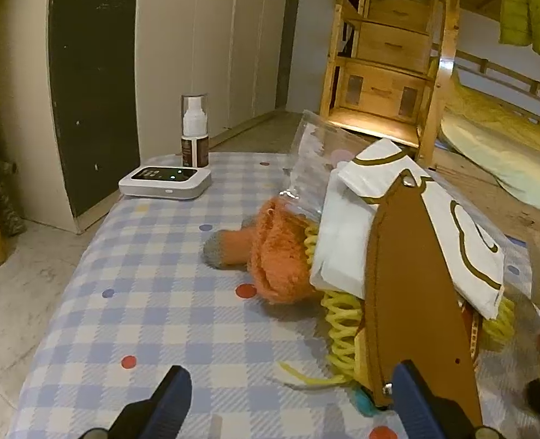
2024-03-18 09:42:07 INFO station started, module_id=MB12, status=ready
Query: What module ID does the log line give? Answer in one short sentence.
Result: The module ID is MB12.
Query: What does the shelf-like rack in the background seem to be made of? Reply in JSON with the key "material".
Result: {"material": "wood"}
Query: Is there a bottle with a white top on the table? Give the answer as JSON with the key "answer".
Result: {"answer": "yes"}
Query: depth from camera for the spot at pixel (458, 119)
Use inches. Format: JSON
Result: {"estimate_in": 52}
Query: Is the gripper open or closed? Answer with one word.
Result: Open
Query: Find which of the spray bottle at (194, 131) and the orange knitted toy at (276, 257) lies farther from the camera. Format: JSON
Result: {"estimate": "spray bottle"}
